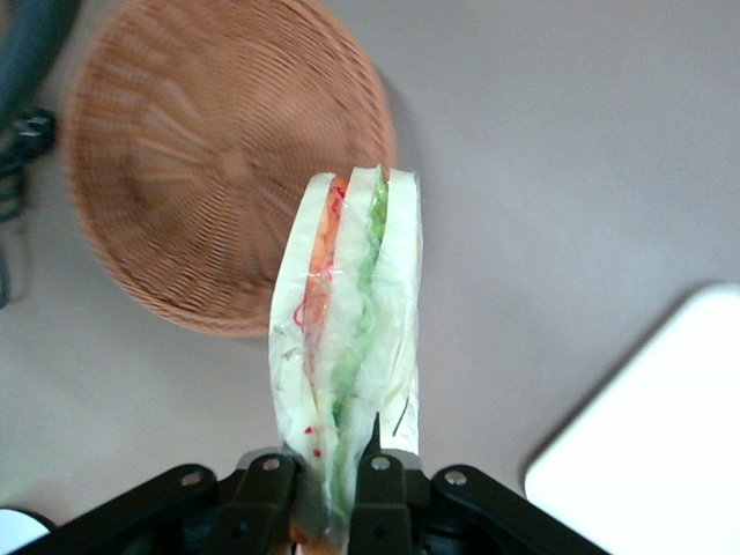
Question: Locate a sandwich with one point. Answer in JSON.
Answer: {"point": [347, 335]}

Question: Please report the distance between the lens and point (241, 342). In centimetres, please. Answer in JSON.
Answer: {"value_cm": 45.7}

